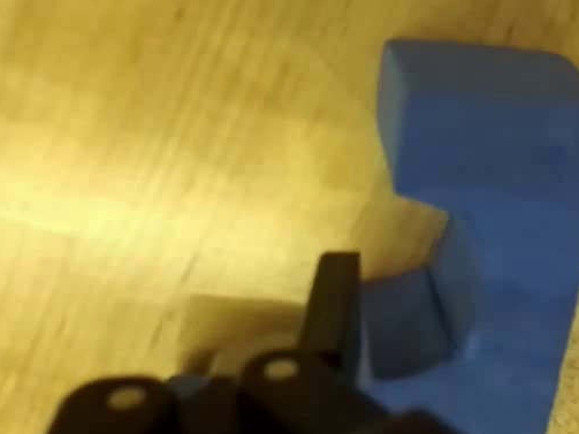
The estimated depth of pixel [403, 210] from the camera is 19 cm.
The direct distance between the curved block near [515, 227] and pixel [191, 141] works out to 7 cm.
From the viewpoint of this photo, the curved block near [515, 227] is 15 cm away.
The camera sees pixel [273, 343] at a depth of 21 cm.
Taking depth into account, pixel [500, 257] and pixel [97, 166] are 9 cm apart.
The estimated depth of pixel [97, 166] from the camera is 19 cm.
